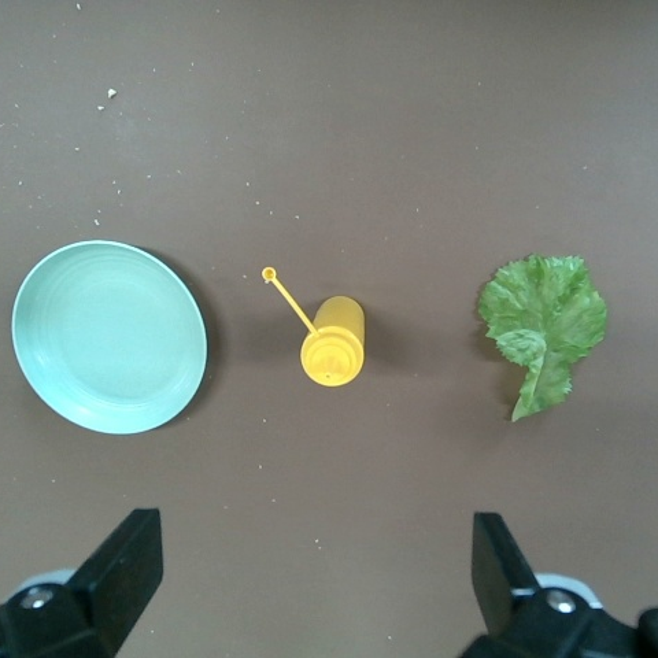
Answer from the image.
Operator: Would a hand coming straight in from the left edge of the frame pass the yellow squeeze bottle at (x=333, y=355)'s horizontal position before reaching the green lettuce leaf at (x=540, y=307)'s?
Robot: Yes.
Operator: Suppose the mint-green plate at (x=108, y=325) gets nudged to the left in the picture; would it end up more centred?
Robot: No.
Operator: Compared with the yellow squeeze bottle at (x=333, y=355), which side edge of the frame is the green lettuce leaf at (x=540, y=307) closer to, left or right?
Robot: Right.
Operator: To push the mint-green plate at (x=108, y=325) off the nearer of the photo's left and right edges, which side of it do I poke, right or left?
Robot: Right.
